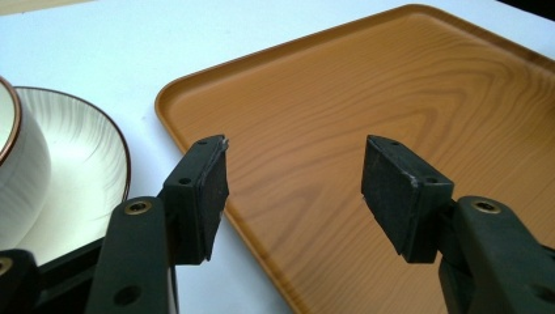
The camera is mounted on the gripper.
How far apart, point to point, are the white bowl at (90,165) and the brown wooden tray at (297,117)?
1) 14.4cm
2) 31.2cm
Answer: 1) 14.4cm
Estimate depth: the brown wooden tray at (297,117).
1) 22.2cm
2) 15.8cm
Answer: 1) 22.2cm
